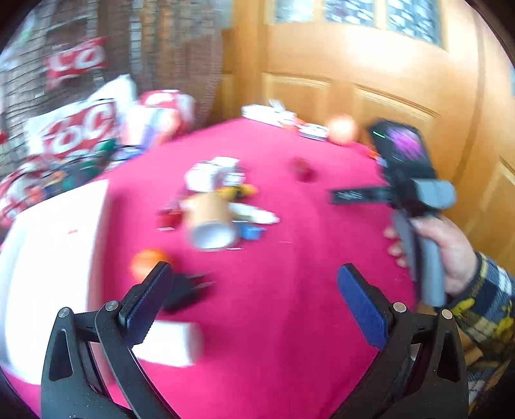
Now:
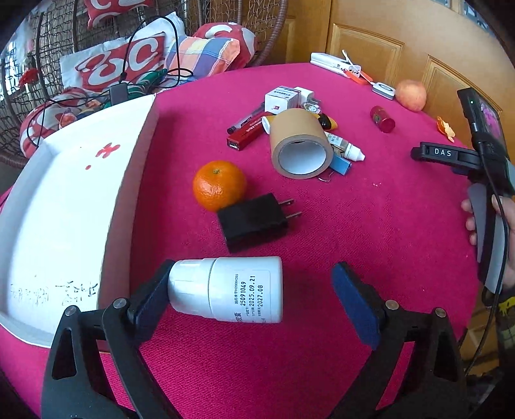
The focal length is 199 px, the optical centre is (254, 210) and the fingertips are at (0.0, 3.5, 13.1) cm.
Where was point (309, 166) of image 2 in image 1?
[221, 241]
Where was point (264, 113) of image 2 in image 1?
[190, 192]
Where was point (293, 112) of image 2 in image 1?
[203, 198]
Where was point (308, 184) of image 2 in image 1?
[223, 255]
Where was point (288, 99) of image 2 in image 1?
[210, 175]
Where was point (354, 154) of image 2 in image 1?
[267, 219]
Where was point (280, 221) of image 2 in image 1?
[193, 292]
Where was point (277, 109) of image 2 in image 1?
[200, 185]
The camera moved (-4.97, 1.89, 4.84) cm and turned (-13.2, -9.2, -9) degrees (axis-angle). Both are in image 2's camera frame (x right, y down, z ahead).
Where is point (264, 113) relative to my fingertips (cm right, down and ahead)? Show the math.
Same point in image 1: (190, 192)
Lens distortion: too large to triangulate
Depth: about 22.4 cm
Right of the camera: about 1.2 cm
Down from the camera: about -11.9 cm
From the fingertips = (right, down, depth) - fingertips = (1.2, -11.9, 22.4) - (0.0, 3.5, 13.1) = (1.2, -15.4, 9.3) cm
Between the fingers? no
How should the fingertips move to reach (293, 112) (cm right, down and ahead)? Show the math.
Same point in image 1: (203, 198)
Lens distortion: too large to triangulate
Depth: about 15.8 cm
Right of the camera: about 3.4 cm
Down from the camera: about -8.7 cm
From the fingertips = (right, down, depth) - fingertips = (3.4, -8.7, 15.8) - (0.0, 3.5, 13.1) = (3.4, -12.2, 2.7) cm
Between the fingers? no
